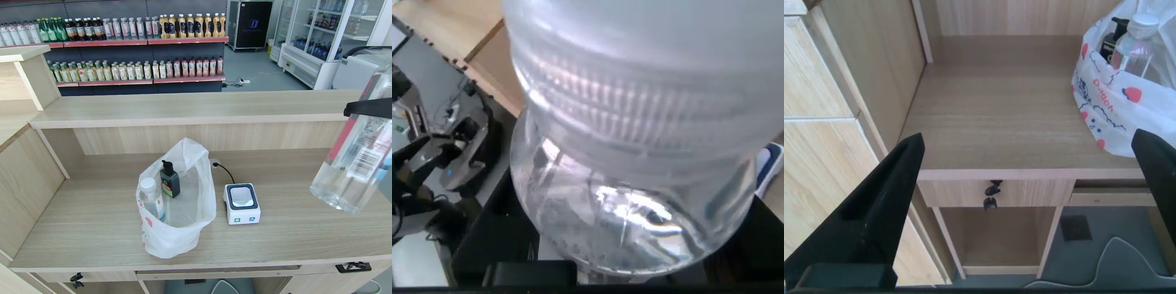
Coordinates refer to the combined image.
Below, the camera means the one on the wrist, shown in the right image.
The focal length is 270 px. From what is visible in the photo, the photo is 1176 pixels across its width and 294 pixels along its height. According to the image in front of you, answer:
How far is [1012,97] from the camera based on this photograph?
552 millimetres

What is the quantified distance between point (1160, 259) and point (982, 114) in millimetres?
938

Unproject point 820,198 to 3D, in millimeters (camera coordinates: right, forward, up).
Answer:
(-292, 517, -97)

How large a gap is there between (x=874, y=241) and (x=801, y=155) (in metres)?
0.422

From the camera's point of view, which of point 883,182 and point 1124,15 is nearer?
point 883,182

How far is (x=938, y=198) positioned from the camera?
52.9 centimetres

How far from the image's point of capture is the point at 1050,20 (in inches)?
26.99

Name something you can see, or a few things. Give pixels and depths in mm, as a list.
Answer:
- shopping bag (1148, 106): 380 mm

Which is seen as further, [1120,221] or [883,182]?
[1120,221]

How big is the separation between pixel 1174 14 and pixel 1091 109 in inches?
9.97

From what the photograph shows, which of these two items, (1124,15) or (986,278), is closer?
(1124,15)

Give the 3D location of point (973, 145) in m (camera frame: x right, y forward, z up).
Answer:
(-0.010, 0.474, 0.001)

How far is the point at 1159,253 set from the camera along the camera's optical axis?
96.0 cm

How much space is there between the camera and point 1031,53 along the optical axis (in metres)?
0.660

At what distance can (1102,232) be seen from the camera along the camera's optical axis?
1.025 metres

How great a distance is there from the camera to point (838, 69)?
0.339 metres

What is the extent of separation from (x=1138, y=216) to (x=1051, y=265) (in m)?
0.431

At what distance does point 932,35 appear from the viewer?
649mm
